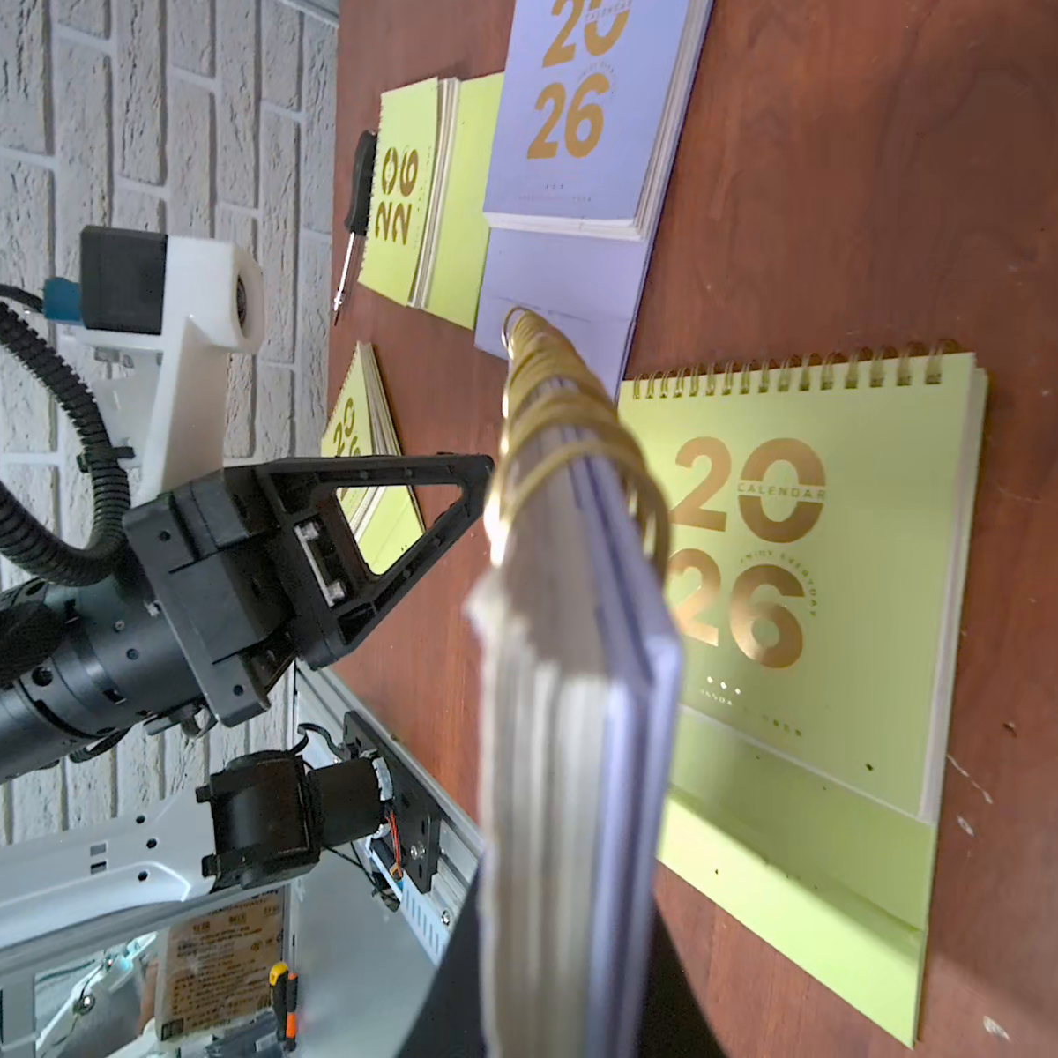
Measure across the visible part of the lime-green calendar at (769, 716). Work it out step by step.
Actual span ≈ 21.0 cm
Opposite edges: (747, 926), (806, 366)
Span in pixels = sqrt((806 - 747)^2 + (926 - 366)^2) = 563 px
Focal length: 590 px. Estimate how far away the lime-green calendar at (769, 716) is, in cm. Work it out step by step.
Distance = focal length * actual span / span in pixels = 590 * 21.0 / 563 = 22.0 cm
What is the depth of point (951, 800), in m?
0.188
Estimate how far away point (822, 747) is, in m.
0.217
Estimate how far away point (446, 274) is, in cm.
43.9
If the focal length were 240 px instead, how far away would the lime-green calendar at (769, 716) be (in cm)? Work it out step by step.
Distance = focal length * actual span / span in pixels = 240 * 21.0 / 563 = 9.0 cm
